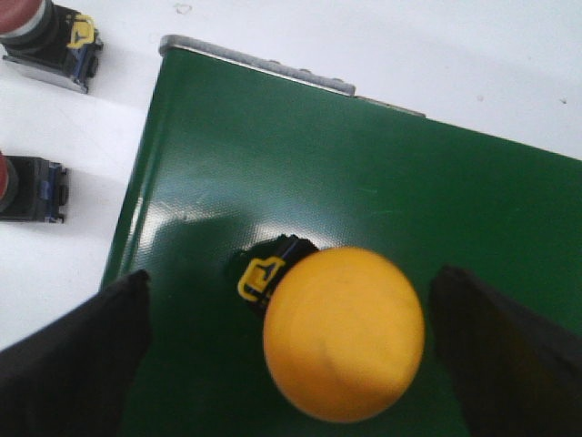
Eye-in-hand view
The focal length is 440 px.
- 3D dist the surface at (313,373) to the surface at (199,73): 12.3 cm
- the surface at (503,236) z-depth: 19.0 cm
- the surface at (530,177) camera range: 19.4 cm
